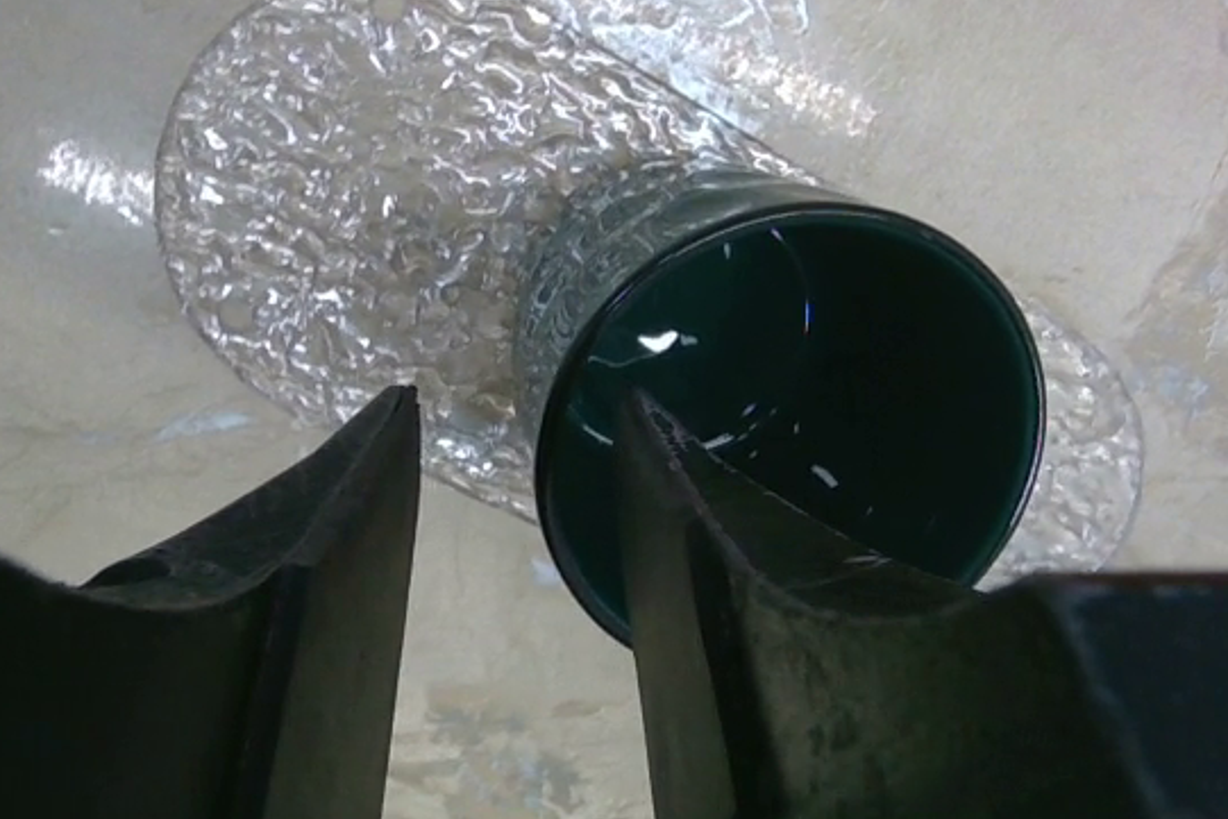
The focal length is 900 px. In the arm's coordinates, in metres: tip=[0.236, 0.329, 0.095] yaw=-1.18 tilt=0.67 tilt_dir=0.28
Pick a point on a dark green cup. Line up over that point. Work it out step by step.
Dark green cup: pixel (827, 341)
Going straight down, the gripper lands at: (491, 306)
Error right in the picture ≈ 0.073 m
Error up in the picture ≈ -0.002 m
Picture right, in the arm's axes = (cos(yaw), sin(yaw)) = (cos(-1.18), sin(-1.18)) = (0.381, -0.925)
Picture up, in the arm's axes = (-sin(yaw), cos(yaw)) = (0.925, 0.381)
Move = error right × picture right + error up × picture up = 0.073 × (0.381, -0.925) + (-0.002) × (0.925, 0.381) = (0.026, -0.068) m
New position = tip + move = (0.236, 0.329) + (0.026, -0.068) = (0.262, 0.261) m
Length of the move = √(0.026² + (-0.068)²) = 0.073 m
Lined up before moving (within 0.02 m)? 0.073 ≥ 0.02, so no
